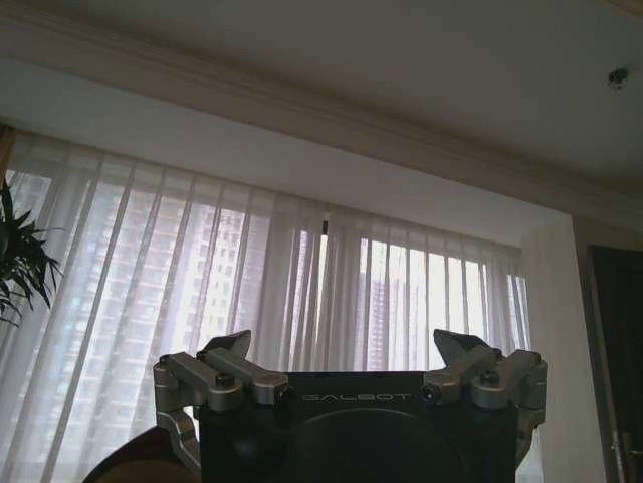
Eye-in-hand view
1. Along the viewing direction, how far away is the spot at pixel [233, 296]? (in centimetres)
246.5 centimetres.
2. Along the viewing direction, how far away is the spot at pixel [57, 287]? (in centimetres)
215.8 centimetres.
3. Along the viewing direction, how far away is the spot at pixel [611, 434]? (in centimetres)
199.9 centimetres.
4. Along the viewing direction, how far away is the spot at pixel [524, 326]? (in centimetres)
316.7 centimetres.
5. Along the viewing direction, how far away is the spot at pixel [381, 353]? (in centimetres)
271.7 centimetres.
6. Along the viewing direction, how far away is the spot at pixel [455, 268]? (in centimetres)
313.1 centimetres.
